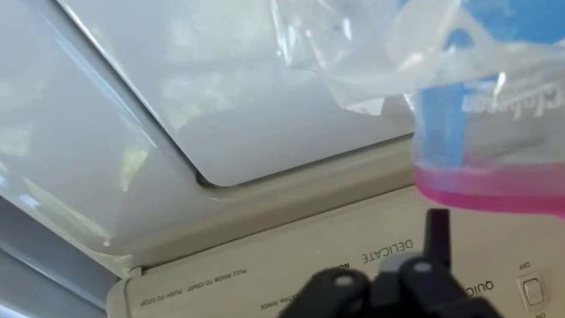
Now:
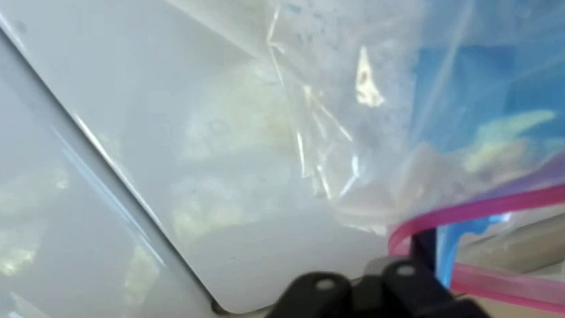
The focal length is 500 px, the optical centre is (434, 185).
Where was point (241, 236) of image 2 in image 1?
[221, 107]
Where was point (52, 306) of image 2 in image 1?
[39, 172]
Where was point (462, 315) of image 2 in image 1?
on the gripper
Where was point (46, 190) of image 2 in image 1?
[16, 48]
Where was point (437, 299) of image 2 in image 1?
on the gripper
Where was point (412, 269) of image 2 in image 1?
on the gripper
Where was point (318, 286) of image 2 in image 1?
on the gripper
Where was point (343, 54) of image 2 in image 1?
out of view
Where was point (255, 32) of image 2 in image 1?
out of view
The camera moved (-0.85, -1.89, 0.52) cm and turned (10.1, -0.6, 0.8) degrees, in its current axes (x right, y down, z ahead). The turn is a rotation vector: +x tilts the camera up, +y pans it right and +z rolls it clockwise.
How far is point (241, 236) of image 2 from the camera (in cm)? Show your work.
In image 1: (221, 107)
Lens distortion: small
Without the rotation = (221, 107) rotated by (-10.1, 0.6, -0.8) degrees = (229, 199)
Shift in y = 199 - 236 = -37 px
Pixels from centre = 199 - 185 = 14 px
Depth = (focal length * move down - pixels from centre * move ahead) / shift = (500 * (-1.89) - 14 * 0.52) / (-37) = (-945 - 7.28) / (-37) = -952.28 / (-37) = 25.7 cm
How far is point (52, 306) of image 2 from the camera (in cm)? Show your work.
In image 1: (39, 172)
Lens distortion: small
Without the rotation = (39, 172) rotated by (-10.1, 0.6, -0.8) degrees = (43, 266)
Shift in y = 266 - 306 = -40 px
Pixels from centre = 266 - 185 = 81 px
Depth = (focal length * move down - pixels from centre * move ahead) / shift = (500 * (-1.89) - 81 * 0.52) / (-40) = (-945 - 42.12) / (-40) = -987.12 / (-40) = 24.7 cm
